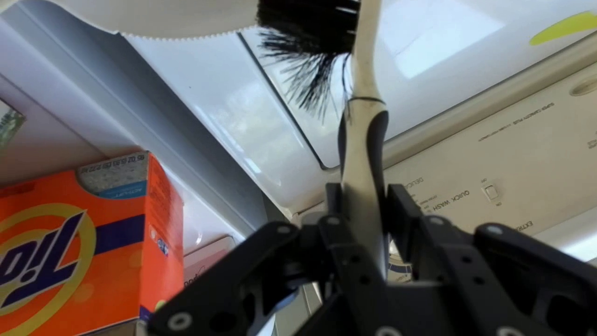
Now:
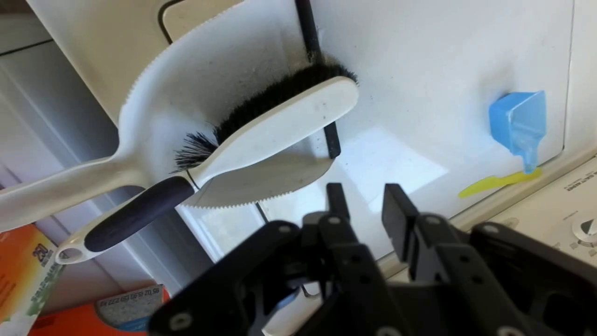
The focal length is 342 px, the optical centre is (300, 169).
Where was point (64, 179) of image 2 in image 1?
out of view
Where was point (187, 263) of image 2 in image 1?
[189, 133]
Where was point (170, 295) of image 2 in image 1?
[162, 163]
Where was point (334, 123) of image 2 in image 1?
out of view
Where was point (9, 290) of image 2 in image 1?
out of view
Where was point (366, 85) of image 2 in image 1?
out of view
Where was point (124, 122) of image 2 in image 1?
out of view
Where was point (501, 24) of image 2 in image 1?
out of view
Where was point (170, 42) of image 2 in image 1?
out of view
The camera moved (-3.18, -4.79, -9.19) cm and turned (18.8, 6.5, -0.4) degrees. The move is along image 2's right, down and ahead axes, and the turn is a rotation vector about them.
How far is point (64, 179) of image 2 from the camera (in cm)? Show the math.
Match in image 1: out of view, so can't triangulate
Depth ≈ 28.2 cm
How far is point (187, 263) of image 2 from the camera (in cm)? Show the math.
Match in image 1: (189, 133)
Lens distortion: small
With the camera's turn undone = (189, 133) rotated by (-18.8, -6.5, 0.4) degrees = (141, 247)
Disparity in x = 141 − 187 = -46 px
Pixels from centre = 141 − 300 = -159 px
Depth = (focal length × move right − pixels from centre × move ahead) ÷ disparity = (342 × (-3.18) − (-159) × (-9.19)) ÷ (-46) = (-1087.56 − 1461.21) ÷ (-46) = -2548.77 ÷ (-46) = 55.4 cm
